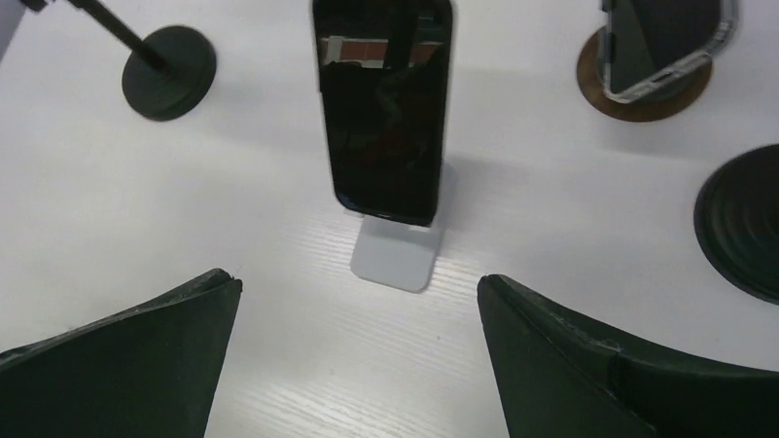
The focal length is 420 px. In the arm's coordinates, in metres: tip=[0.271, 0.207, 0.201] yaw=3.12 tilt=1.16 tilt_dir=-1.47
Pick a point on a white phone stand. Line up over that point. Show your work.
White phone stand: pixel (396, 250)
Going straight down, the gripper lands at: (426, 319)
Error right in the image ≈ -0.021 m
Error up in the image ≈ 0.055 m
Image right, in the arm's axes = (cos(yaw), sin(yaw)) = (cos(3.12), sin(3.12)) = (-1.000, 0.022)
Image up, in the arm's axes = (-sin(yaw), cos(yaw)) = (-0.022, -1.000)
Move = error right · image right + error up · image up = -0.021 · (-1.000, 0.022) + 0.055 · (-0.022, -1.000) = (0.020, -0.055) m
Target = tip + move = (0.271, 0.207) + (0.020, -0.055) = (0.291, 0.152) m
Length of the move = √(0.020² + (-0.055)²) = 0.059 m
Lined up to begin with (within 0.02 m)? 0.059 ≥ 0.02, so no
